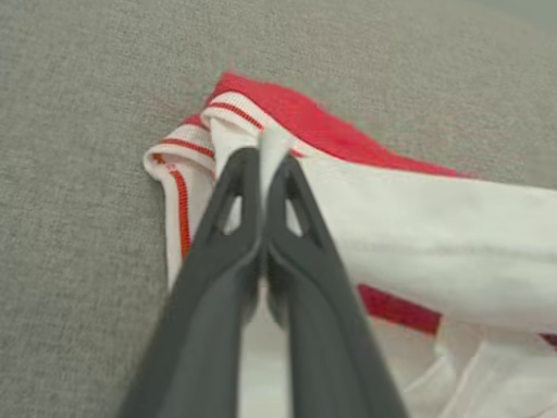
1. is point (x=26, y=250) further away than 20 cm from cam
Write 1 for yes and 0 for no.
0
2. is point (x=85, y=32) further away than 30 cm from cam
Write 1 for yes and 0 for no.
0
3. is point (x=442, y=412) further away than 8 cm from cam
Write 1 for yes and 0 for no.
1
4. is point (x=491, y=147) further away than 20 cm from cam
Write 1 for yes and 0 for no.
1
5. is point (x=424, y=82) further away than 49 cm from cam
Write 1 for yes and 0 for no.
0
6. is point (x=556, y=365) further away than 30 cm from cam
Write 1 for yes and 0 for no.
0
